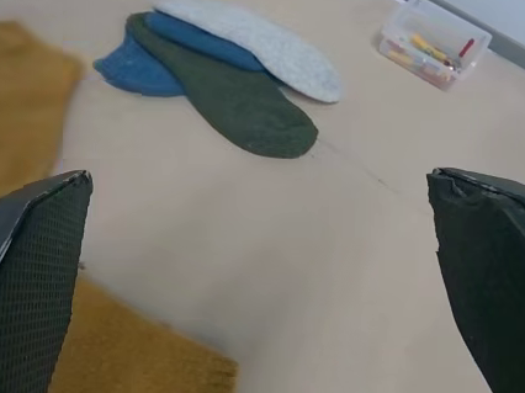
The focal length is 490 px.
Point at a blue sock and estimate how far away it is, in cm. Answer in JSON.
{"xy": [169, 27], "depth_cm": 38.3}
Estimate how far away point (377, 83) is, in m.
0.47
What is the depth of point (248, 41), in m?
0.39
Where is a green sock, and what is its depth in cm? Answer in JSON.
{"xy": [238, 101], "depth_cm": 36.4}
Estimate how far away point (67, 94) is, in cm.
32.1
